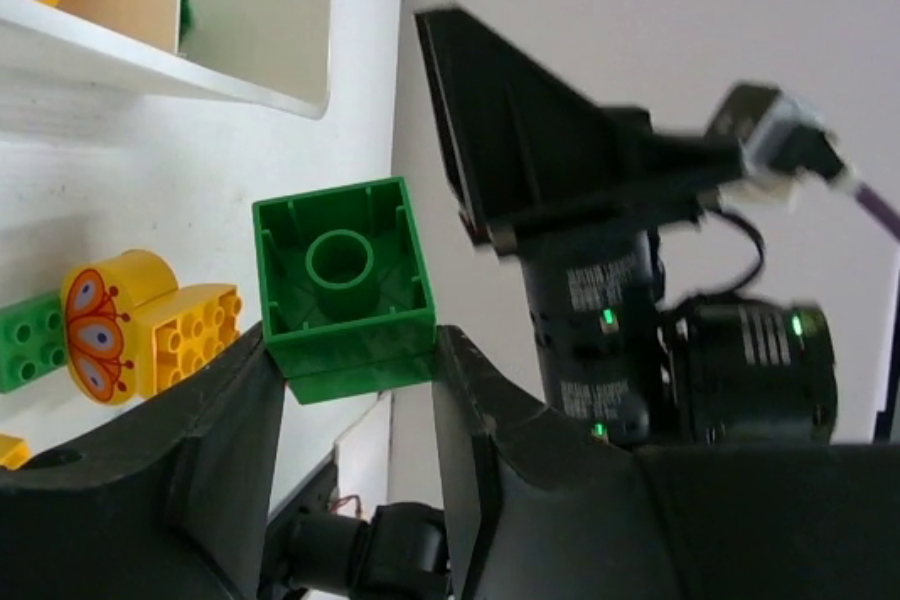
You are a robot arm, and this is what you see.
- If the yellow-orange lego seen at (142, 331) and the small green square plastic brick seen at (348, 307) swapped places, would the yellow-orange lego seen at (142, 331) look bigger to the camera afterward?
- Yes.
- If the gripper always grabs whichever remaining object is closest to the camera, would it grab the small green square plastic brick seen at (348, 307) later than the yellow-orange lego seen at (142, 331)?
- No.
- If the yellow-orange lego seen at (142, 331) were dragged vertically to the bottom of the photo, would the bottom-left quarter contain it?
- Yes.
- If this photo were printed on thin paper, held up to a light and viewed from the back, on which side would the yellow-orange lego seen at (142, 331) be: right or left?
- Right.
